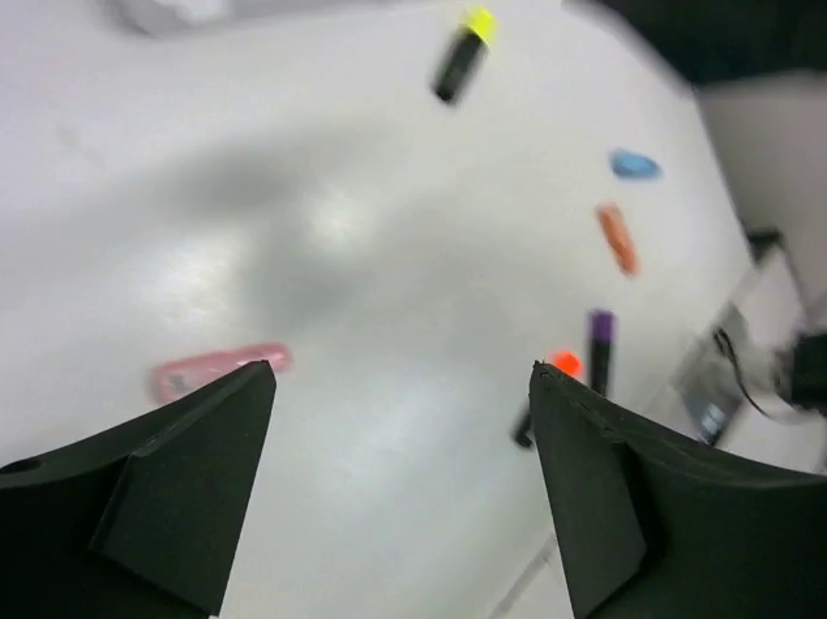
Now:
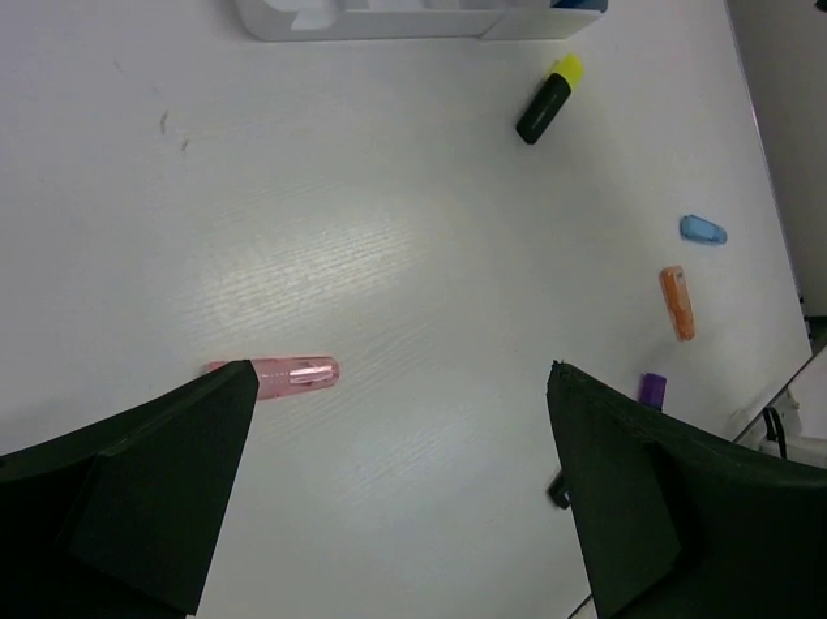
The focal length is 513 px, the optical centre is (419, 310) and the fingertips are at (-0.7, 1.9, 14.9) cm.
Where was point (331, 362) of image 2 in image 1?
[282, 349]
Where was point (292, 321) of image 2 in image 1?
[234, 313]
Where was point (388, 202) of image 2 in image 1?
[313, 183]
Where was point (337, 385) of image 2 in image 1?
[291, 368]
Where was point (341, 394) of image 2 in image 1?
[296, 376]
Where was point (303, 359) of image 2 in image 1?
[252, 349]
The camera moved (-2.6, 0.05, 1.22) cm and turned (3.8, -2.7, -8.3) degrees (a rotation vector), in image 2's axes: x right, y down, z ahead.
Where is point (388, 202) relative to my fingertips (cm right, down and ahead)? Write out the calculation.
Same point in image 1: (313, 183)
Lens distortion: small
With the camera's turn undone = (313, 183) rotated by (-3.8, 2.7, 8.3) degrees = (356, 207)
Disparity in x = 356 - 388 = -32 px
Pixels from centre = 356 - 419 = -63 px
Depth = (focal length * move right - pixels from centre * move ahead) / disparity = (513 * (-2.6) - (-63) * 1.22) / (-32) = (-1333.8 - (-76.86)) / (-32) = -1256.94 / (-32) = 39.3 cm
Right of the camera = (x - centre x) * depth / focal length = (388 - 419) * 39.3 / 513 = -2.4 cm
Down from the camera = (y - centre y) * depth / focal length = (202 - 310) * 39.3 / 513 = -8.3 cm
From the fingertips = (right, down, depth) - fingertips = (-2.4, -8.3, 39.3) - (-0.7, 1.9, 14.9) = (-1.7, -10.2, 24.4) cm
Between the fingers? no
